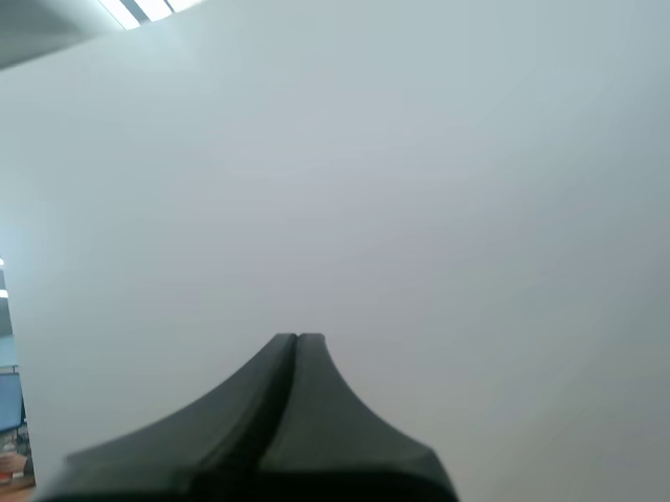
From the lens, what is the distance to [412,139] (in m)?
0.484

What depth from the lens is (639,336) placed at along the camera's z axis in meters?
0.425

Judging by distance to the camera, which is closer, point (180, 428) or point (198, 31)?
point (180, 428)

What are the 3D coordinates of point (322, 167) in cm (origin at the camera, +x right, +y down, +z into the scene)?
(-2.4, -10.0, 49.6)

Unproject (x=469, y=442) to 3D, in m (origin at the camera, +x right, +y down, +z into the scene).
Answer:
(0.138, 0.210, 0.440)

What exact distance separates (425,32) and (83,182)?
497 mm

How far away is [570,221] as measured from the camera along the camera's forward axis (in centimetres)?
44.7

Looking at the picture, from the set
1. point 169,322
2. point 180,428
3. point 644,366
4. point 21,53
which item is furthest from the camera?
point 21,53

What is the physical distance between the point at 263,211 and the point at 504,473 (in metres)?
0.400

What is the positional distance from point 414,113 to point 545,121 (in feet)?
0.494

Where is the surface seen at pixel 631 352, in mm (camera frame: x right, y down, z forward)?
(305, 109, 425)

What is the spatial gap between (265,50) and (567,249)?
1.469ft

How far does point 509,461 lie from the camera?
432mm

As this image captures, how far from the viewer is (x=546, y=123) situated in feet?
1.520

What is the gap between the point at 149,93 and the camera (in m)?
0.558

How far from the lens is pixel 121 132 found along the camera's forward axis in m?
0.557

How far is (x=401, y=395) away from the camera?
1.492 feet

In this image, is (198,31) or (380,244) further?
(198,31)

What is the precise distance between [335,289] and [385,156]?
0.169 m

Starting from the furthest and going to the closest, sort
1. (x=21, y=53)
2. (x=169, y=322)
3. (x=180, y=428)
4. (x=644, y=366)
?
1. (x=21, y=53)
2. (x=169, y=322)
3. (x=644, y=366)
4. (x=180, y=428)

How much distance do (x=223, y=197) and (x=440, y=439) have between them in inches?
15.10

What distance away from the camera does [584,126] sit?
457 mm

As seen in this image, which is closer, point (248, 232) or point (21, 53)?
point (248, 232)
